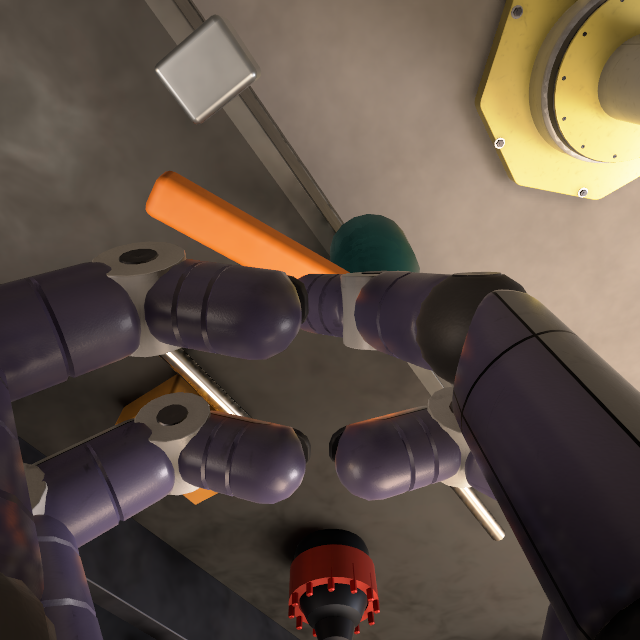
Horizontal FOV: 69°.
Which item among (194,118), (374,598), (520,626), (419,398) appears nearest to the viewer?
(194,118)

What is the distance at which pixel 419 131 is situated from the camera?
1.20 m

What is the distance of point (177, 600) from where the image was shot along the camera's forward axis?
63.7cm

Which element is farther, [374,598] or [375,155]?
[375,155]

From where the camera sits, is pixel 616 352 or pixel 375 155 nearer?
pixel 375 155

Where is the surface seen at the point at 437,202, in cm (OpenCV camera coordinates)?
(32.4, -32.4, 129.3)

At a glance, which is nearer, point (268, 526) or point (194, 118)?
point (194, 118)

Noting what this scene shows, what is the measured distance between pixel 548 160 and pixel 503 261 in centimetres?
30.4

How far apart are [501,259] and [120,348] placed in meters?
1.40

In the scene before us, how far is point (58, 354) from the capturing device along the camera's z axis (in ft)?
0.37

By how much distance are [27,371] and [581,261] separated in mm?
1544

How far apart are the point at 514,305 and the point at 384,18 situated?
1199 mm

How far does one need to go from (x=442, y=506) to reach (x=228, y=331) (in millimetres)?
613

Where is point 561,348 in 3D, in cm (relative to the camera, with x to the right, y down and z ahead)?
(4.4, 0.5, 8.6)

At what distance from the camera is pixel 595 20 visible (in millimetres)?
949

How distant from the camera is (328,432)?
22.50 inches

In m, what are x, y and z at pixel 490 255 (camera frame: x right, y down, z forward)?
(0.500, -0.189, 1.375)

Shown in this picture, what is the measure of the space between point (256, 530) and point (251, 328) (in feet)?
2.05

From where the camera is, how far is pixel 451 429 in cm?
15.6

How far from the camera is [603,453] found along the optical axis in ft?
0.22

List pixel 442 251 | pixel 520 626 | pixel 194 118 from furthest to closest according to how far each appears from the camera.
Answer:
pixel 442 251 > pixel 520 626 > pixel 194 118

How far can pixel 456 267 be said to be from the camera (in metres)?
1.39

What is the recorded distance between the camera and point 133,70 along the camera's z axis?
0.37m
